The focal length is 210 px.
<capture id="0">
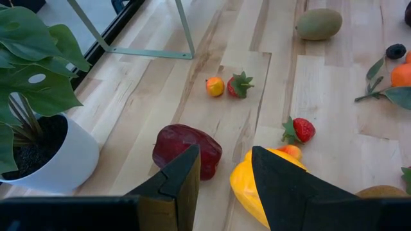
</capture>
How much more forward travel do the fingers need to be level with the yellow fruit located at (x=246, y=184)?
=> 2.8 in
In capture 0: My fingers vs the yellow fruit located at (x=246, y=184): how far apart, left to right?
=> right by 1.1 in
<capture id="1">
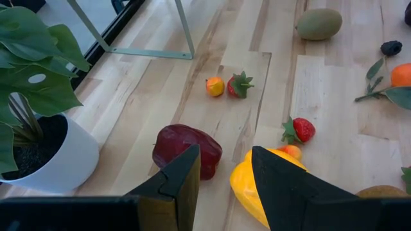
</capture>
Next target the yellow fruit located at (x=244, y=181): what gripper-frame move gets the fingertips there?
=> right by 1.0 in, down by 2.9 in, forward by 2.9 in
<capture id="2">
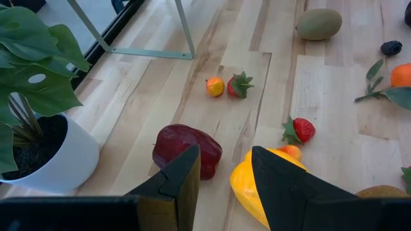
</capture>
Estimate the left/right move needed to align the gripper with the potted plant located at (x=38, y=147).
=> left by 8.4 in
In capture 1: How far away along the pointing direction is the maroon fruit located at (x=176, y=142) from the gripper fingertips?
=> 4.7 in
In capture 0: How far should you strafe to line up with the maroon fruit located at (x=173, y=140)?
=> left by 2.0 in
